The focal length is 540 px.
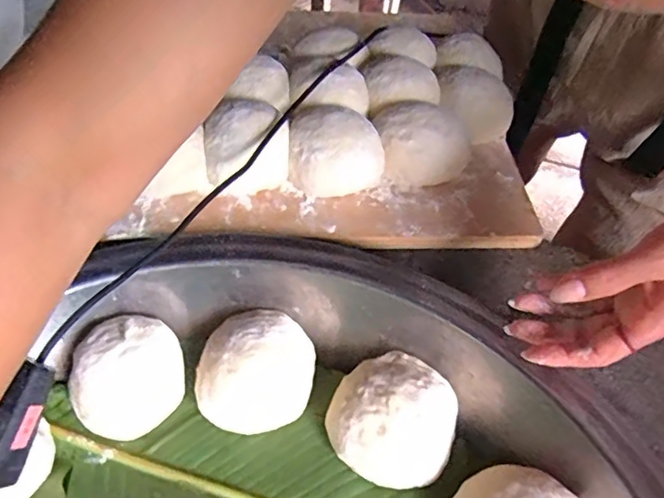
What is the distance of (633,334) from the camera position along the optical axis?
1.108ft

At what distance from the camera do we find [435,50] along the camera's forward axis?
595 mm

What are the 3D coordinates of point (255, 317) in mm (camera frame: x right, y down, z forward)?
(-63, 57, 452)

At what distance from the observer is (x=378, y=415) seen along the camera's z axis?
40.1 cm

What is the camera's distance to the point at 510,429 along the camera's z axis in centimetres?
41.7

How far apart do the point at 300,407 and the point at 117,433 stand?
141 millimetres

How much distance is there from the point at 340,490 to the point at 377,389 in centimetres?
7.9

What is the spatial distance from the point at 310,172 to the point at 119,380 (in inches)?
8.99

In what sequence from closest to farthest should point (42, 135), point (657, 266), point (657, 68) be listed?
1. point (42, 135)
2. point (657, 266)
3. point (657, 68)

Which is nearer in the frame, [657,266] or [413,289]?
[657,266]

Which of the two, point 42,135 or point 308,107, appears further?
point 308,107

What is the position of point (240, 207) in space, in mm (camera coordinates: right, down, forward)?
(-83, -37, 493)

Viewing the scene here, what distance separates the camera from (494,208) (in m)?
0.509

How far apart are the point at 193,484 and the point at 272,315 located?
0.459 feet

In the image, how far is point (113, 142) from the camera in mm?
220

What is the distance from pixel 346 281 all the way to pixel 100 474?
0.768 ft

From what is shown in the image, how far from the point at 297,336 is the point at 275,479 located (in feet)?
0.359

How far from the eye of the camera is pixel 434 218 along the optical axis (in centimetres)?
49.4

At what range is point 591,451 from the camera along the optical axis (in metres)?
0.374

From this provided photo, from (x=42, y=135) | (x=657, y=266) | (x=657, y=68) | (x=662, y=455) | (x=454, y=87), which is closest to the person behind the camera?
(x=42, y=135)

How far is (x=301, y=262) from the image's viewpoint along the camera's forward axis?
451 mm

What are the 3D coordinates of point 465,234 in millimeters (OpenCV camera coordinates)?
(119, -13, 486)

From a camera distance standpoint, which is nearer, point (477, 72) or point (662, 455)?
point (662, 455)
